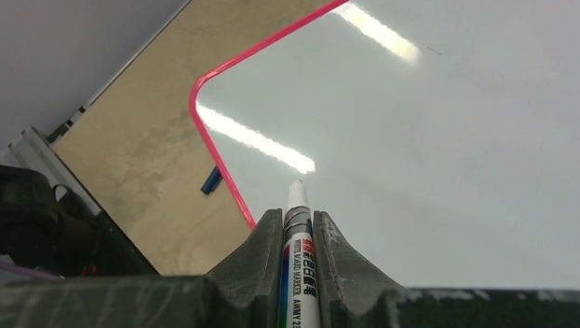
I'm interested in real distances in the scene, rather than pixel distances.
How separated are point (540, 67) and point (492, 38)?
40 millimetres

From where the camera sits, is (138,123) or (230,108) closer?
(230,108)

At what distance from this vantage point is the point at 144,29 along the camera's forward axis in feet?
2.405

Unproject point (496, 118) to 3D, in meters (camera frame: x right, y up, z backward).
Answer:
(0.149, 0.033, -0.284)

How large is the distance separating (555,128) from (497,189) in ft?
0.195

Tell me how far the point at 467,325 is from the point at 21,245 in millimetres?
478

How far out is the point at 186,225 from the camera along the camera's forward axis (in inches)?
19.24

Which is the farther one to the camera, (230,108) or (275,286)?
(230,108)

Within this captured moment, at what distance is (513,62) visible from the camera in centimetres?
28.2

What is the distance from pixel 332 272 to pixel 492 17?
0.889 feet

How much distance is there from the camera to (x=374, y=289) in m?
0.078

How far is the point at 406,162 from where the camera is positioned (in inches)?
11.53

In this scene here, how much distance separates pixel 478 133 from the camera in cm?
28.6

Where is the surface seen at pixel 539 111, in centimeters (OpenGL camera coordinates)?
(17.9, 3.7, -28.1)

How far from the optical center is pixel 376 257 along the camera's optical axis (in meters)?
0.298

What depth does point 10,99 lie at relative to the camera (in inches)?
25.24

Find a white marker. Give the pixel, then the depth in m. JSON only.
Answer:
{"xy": [295, 276], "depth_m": 0.101}

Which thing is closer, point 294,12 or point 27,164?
point 294,12
